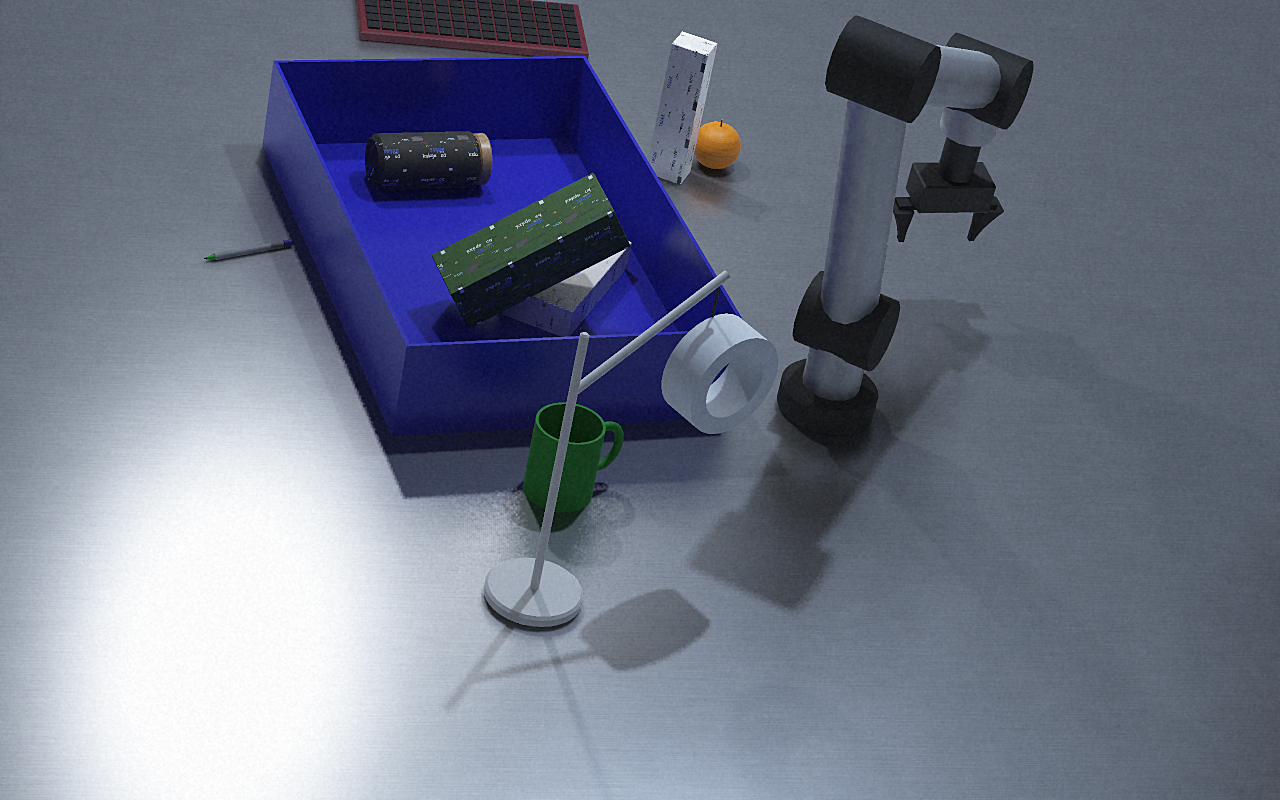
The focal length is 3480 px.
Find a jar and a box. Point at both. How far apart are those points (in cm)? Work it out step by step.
Jar: pixel (428, 160), depth ~ 418.1 cm
Box: pixel (531, 250), depth ~ 394.0 cm
Difference across the image ~ 17.7 cm
Depth difference = 418.1 - 394.0 = 24.1 cm
Straight-line distance = sqrt(difference across the image**2 + depth difference**2) = sqrt(17.7**2 + 24.1**2) = 29.9 cm
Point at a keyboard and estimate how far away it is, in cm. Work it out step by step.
Pixel: (476, 25)
Opposite edges: (357, 17), (583, 31)
Apparent size = sqrt((583 - 357)**2 + (31 - 17)**2) = 226 px
Physical size ~ 30.0 cm
Depth = focal length * physical size / apparent size = 3480 * 30.0 / 226 = 461.9 cm
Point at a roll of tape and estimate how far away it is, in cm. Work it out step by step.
Pixel: (707, 361)
Opposite edges: (684, 416), (755, 330)
Apparent size = sqrt((755 - 684)**2 + (416 - 330)**2) = 112 px
Physical size ~ 11.4 cm
Depth = focal length * physical size / apparent size = 3480 * 11.4 / 112 = 354.2 cm
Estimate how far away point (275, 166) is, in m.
4.198
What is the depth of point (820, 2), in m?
4.814
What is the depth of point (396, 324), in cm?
376.5
